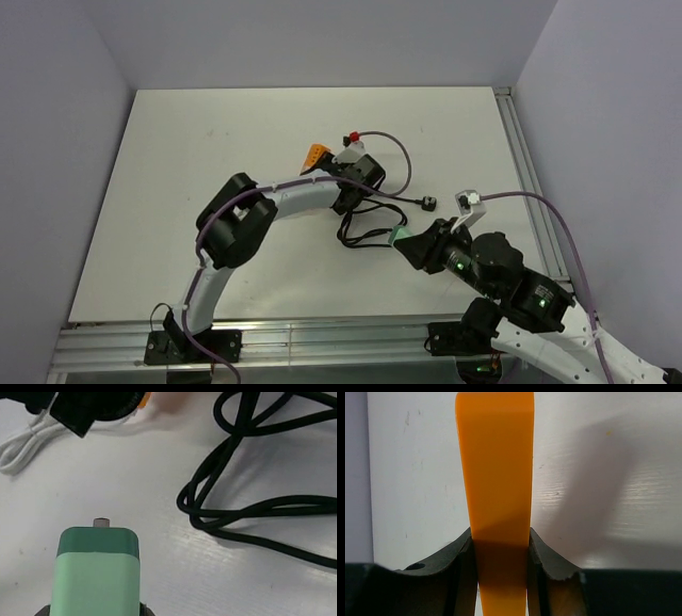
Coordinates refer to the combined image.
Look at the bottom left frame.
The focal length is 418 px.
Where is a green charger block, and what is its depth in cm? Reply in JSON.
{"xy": [96, 604], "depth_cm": 12.1}
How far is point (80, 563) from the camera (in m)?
0.13
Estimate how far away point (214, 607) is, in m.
0.34
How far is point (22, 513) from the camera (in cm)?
53.9
